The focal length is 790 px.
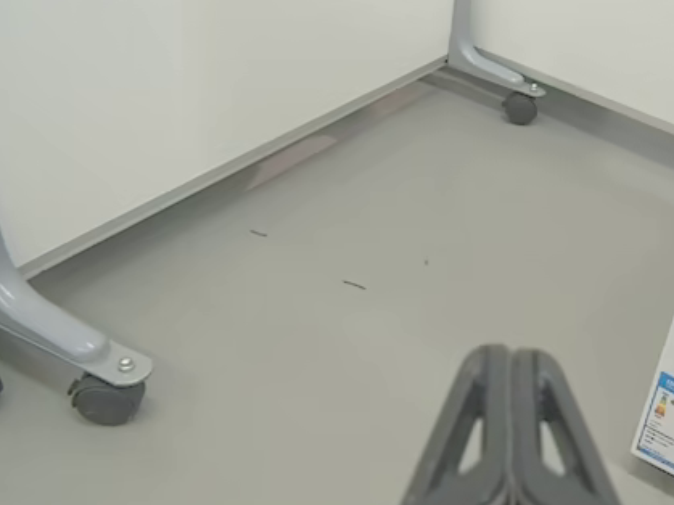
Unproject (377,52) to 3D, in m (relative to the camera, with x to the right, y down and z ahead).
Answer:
(0.061, -0.285, 1.151)

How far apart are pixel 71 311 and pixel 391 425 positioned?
321 millimetres

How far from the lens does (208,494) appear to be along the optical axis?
656mm

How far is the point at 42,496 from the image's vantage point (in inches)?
25.32

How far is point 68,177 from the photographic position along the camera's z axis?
860 millimetres

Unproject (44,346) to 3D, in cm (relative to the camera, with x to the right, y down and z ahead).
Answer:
(-24.7, 8.3, 75.3)

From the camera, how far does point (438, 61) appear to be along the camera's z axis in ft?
4.179

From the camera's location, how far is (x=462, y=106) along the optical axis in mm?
1266

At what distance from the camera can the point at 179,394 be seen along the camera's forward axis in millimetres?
738

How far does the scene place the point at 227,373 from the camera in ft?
2.509

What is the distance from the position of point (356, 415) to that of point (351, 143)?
49.3cm

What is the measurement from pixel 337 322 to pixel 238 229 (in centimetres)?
18.0

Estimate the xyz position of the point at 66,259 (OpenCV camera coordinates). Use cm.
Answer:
(-26.7, 0.9, 88.7)

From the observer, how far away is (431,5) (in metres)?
1.202

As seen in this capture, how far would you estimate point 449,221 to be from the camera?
1.002m
